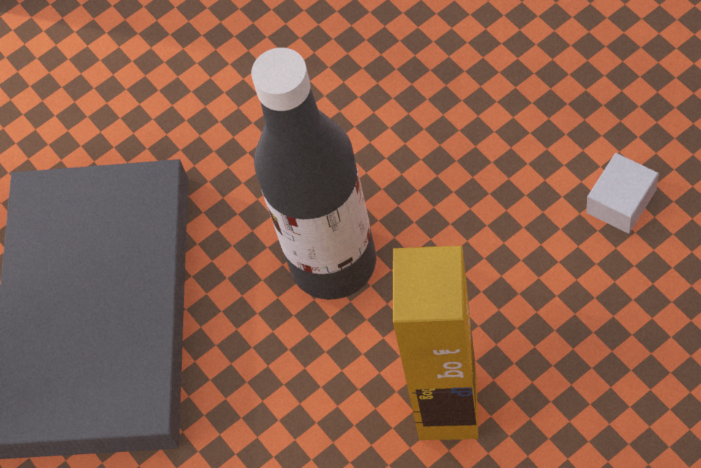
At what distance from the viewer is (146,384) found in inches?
37.68

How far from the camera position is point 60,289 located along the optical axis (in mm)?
996

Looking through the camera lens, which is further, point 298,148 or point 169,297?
point 169,297

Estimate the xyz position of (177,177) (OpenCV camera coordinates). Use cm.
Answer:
(-11.9, -3.9, 102.6)

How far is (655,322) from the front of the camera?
3.170 feet

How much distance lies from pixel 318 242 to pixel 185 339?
134mm

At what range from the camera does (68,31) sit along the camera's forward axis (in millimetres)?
1130

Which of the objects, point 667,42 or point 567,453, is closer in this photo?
point 567,453

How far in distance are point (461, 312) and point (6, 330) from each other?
0.352m

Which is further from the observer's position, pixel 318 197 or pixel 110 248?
pixel 110 248

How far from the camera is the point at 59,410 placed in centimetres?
95.6

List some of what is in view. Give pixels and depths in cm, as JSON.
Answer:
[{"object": "block", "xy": [622, 193], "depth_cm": 98.5}, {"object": "bottle", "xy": [310, 183], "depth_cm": 87.0}]

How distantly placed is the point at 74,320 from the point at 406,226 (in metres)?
0.231

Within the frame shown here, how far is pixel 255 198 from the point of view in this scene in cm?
104.4

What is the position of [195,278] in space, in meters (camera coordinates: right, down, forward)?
(-0.106, 0.030, 1.020)

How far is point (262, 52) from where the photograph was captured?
1.100m

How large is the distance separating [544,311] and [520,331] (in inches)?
0.83

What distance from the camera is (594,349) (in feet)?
3.157
